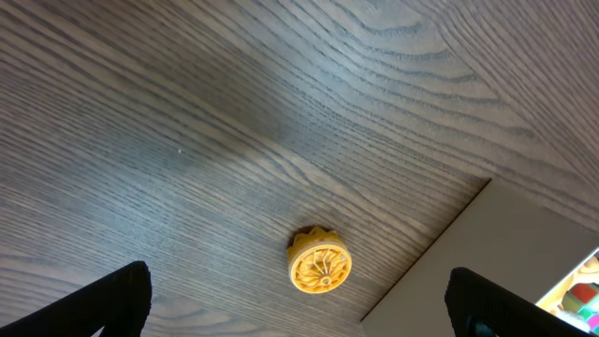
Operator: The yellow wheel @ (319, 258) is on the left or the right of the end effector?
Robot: right
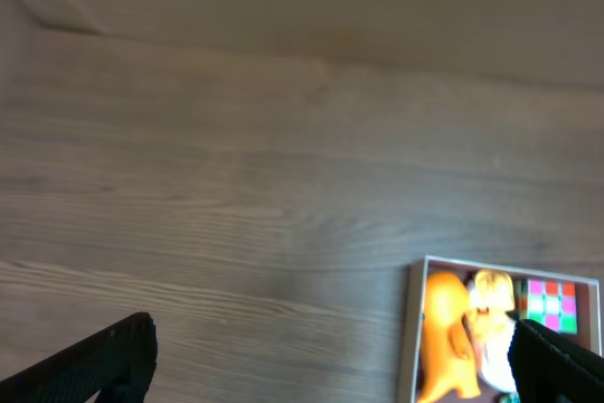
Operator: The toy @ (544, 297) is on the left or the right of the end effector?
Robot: right
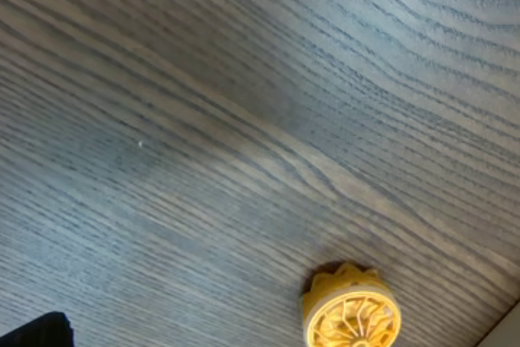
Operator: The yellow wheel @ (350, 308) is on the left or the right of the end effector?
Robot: right
